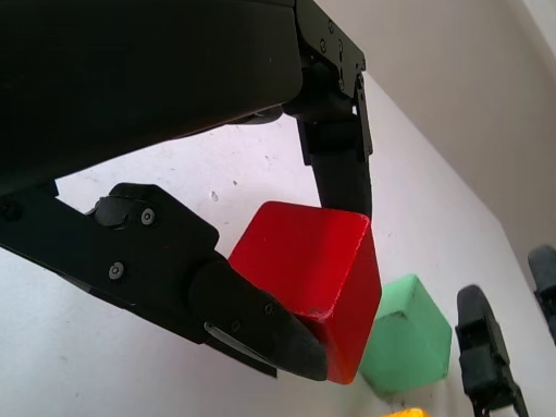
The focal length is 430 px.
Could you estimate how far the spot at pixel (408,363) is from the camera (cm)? About 20.5 cm.
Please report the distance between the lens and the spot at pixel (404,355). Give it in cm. About 20.4 cm.
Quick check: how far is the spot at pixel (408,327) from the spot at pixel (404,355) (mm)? About 17 mm.
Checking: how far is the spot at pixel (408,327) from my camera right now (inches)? About 7.8 in.
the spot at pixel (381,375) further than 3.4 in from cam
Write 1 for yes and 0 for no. 1
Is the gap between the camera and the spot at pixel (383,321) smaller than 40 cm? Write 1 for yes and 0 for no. 1
